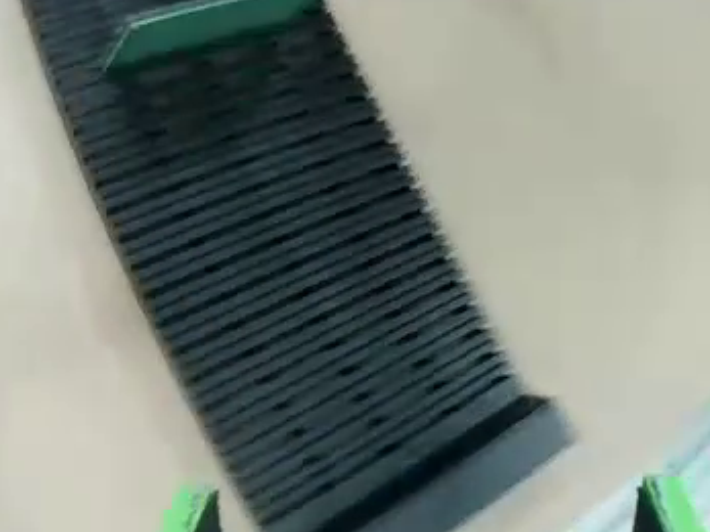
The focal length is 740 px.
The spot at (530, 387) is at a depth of 0.46 metres.
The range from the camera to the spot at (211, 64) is 0.41 metres.
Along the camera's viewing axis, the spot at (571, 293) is 0.49 metres out.
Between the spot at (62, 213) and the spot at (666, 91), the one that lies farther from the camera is the spot at (666, 91).
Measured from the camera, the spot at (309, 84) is 0.43 metres away.
